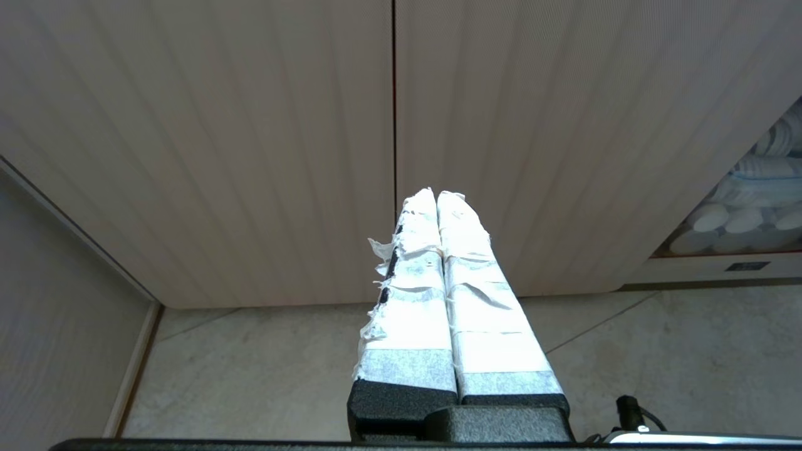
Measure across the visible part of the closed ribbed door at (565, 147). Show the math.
Actual size ≈ 41.5 cm
Edges: (398, 147), (749, 147)
Apparent size = 749 − 398 = 351 px
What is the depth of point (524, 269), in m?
0.69
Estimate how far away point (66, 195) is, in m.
0.49
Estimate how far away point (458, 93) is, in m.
0.39
